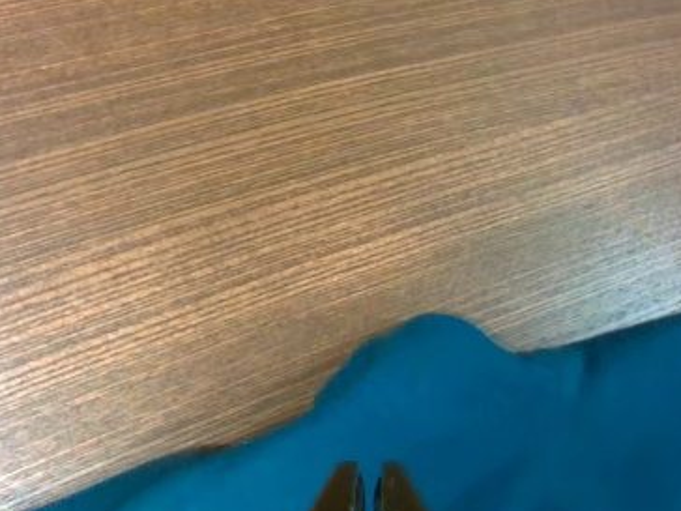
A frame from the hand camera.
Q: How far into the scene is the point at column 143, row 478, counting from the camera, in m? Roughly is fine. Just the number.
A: 0.21
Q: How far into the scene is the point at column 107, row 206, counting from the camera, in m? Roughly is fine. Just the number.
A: 0.23
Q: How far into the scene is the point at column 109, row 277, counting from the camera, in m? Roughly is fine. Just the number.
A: 0.22
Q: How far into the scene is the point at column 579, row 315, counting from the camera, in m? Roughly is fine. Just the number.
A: 0.25
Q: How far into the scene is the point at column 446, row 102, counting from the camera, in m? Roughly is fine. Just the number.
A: 0.26
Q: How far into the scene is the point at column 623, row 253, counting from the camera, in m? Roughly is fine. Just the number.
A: 0.26
